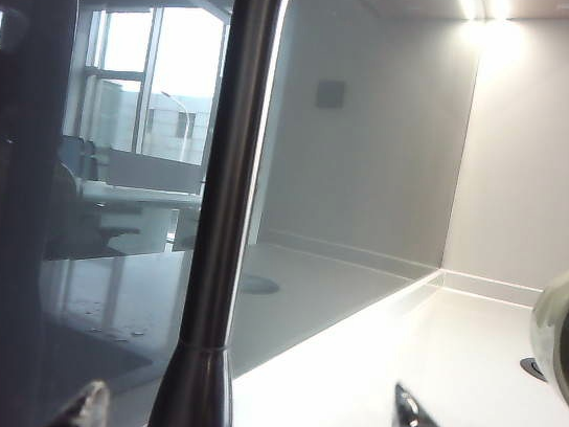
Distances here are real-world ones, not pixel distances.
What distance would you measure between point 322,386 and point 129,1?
0.457 metres

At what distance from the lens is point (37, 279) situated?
9.29 inches

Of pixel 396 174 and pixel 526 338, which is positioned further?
pixel 526 338

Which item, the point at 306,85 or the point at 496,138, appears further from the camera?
the point at 496,138

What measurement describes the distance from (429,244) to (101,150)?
95.1 cm

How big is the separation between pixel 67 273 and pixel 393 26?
1.889ft

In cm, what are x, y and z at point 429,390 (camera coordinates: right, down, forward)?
(18.1, 22.1, 59.2)

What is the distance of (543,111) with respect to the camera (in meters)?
1.165

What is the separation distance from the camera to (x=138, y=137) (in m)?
0.279

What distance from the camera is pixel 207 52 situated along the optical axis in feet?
1.049

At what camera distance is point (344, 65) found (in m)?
0.546

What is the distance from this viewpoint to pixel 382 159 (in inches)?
27.99

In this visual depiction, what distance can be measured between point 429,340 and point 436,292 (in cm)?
44.1

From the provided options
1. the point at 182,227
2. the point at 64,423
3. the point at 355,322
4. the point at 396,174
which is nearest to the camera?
the point at 64,423

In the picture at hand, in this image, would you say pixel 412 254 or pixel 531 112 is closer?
pixel 412 254

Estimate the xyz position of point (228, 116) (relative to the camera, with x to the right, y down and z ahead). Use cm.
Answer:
(-2.5, -4.4, 21.6)

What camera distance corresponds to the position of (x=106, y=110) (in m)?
0.256

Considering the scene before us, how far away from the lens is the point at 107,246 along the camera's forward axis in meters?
0.272

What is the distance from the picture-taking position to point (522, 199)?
1188 mm

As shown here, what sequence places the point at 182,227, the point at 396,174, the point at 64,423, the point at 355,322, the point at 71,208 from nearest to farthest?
the point at 64,423 → the point at 71,208 → the point at 182,227 → the point at 355,322 → the point at 396,174

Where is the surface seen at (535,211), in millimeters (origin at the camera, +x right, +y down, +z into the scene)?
(623, -4, 1174)

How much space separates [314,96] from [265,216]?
14.4 centimetres

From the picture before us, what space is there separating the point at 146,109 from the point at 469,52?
3.545 ft
